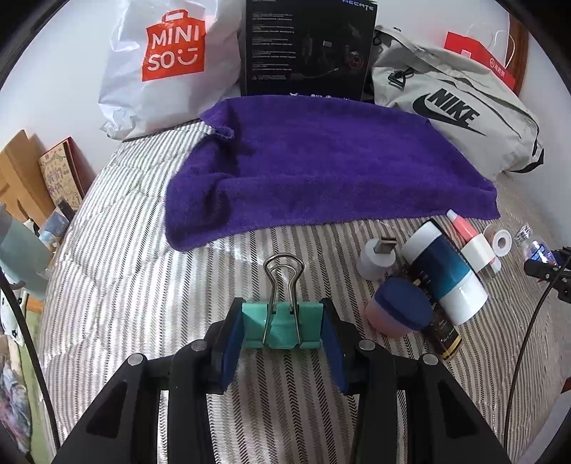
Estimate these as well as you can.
From where this photo was taken, how far away is the teal binder clip at pixel (281,327)? Report lengths in mm.
Answer:
106 millimeters.
Does the camera see the white USB plug at pixel (378,257) from a shorter distance than the blue lid at pixel (399,308)? (Y/N)
Answer:
N.
What's the distance to the purple towel at pixel (321,167) from the camera position? Report lengths in mm.
Answer:
208 millimeters.
Any idea how far the blue-and-white cylinder at pixel (445,271) is from the blue lid at pixel (399,308)? Report lengths in mm.
Answer:
55 millimeters.
From where this photo was taken, how far away is the spot at (400,112)? Report lengths in mm.
Answer:
275 millimeters.
Given the spot at (470,232) and the spot at (412,297), return the one closer to the camera.
Answer:
The spot at (412,297).
